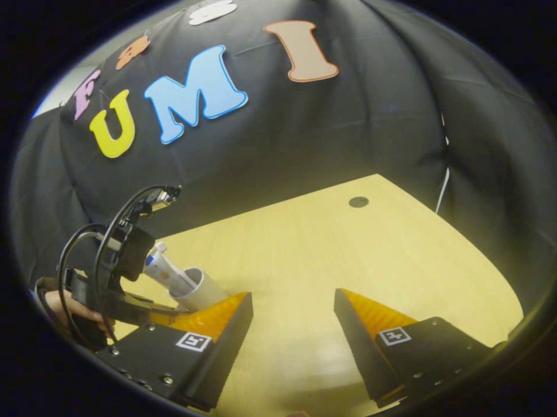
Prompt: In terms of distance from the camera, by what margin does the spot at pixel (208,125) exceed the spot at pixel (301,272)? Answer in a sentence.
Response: Relative to the spot at pixel (301,272), the spot at pixel (208,125) is further back by 17.4 centimetres.

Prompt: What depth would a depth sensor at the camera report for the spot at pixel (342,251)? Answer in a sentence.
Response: Relative to the camera, the spot at pixel (342,251) sits at a depth of 34.3 centimetres.

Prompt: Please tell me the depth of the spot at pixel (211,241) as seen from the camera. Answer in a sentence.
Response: The scene depth at the spot at pixel (211,241) is 55.4 centimetres.

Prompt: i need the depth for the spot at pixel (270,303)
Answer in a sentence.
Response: Measured from the camera, the spot at pixel (270,303) is 28.5 centimetres away.

